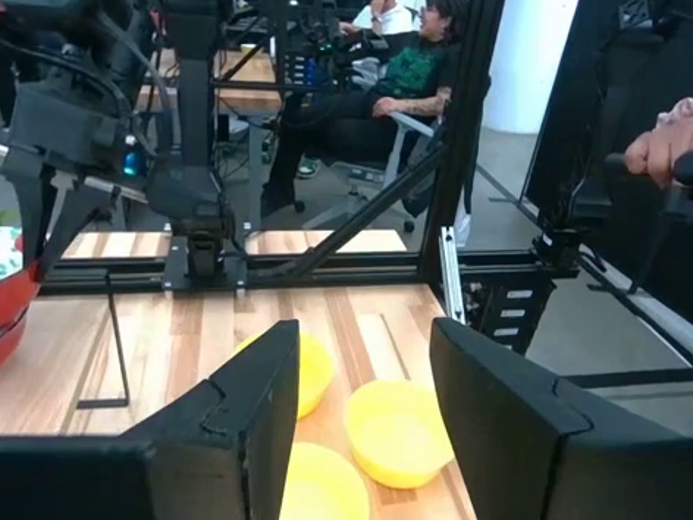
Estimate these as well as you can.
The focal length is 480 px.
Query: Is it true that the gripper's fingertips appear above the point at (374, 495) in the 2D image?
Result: Yes.
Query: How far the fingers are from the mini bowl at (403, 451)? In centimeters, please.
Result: Roughly 43.8 cm.
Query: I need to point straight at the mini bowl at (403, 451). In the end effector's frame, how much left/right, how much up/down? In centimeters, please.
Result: Right: 7.0 cm; down: 30.5 cm.
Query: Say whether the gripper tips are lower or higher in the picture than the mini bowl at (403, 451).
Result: Higher.
